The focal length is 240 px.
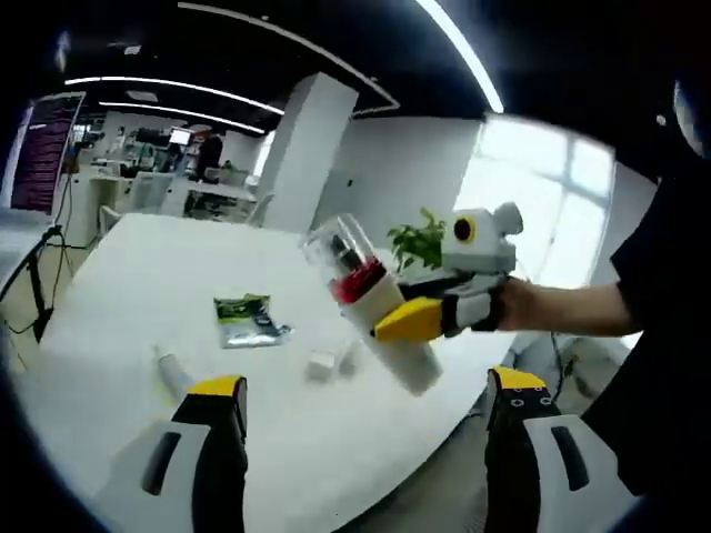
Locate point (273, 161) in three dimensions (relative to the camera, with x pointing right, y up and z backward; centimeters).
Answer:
(-118.0, 143.6, -283.3)

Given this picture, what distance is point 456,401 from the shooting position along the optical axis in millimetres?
391

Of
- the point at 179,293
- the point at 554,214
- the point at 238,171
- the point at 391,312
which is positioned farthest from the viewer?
the point at 238,171

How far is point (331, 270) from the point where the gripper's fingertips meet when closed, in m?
0.062

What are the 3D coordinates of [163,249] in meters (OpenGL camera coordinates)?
(-0.594, 0.054, -0.528)

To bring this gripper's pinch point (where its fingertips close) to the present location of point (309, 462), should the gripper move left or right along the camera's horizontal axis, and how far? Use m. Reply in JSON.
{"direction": "left", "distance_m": 0.058}

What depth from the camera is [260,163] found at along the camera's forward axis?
472.6 cm

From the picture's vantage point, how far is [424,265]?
1108 mm

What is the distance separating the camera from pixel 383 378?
16.21 inches

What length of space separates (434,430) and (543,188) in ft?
8.679

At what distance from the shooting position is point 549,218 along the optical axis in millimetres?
1839

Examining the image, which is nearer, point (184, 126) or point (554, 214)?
point (554, 214)

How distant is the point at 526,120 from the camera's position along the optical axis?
73.94 inches

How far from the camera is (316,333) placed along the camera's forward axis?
0.479 metres

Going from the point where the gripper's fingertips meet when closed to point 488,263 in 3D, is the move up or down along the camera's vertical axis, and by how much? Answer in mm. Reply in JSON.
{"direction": "up", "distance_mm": 54}

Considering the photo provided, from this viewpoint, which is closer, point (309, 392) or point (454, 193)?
point (309, 392)

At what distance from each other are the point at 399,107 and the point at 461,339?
367.2 cm

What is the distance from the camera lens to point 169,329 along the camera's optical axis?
0.971 feet

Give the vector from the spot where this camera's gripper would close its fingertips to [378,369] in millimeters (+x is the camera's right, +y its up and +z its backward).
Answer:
(37, -149, -309)

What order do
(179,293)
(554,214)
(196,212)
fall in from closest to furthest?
(179,293), (554,214), (196,212)

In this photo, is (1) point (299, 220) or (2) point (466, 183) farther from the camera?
(1) point (299, 220)

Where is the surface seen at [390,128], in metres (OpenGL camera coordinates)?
(0.460, 2.152, -3.191)

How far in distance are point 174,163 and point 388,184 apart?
3078 millimetres

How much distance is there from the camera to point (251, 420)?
230 millimetres

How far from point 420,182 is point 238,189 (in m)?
2.442

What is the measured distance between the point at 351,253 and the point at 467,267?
12.8 cm

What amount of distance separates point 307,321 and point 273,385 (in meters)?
0.215
